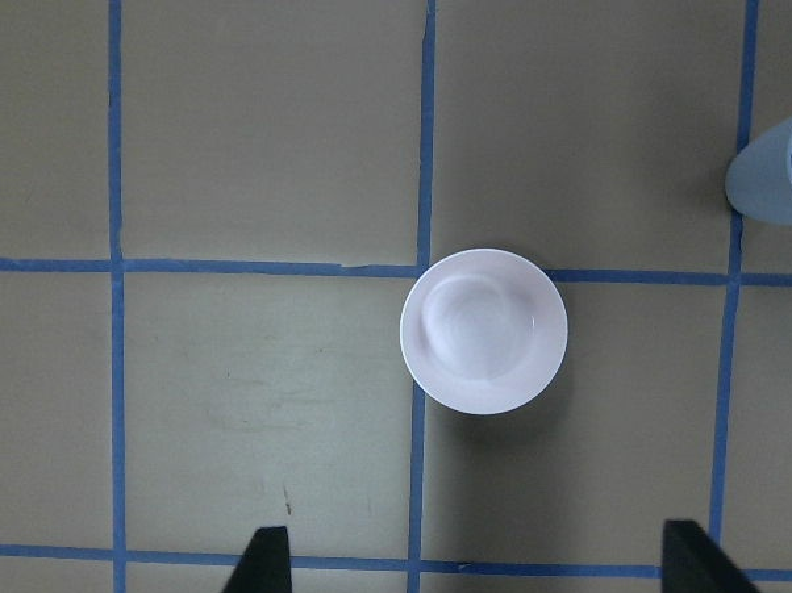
Test item: indicate whether the cup at [784, 178] is located left or right of the gripper. Tell me briefly.
Going by the photo, right.
In the robot's wrist image, does the tool tip move up or down to aim at the cup at [784, 178]? Tell me briefly.
Move up in the image.
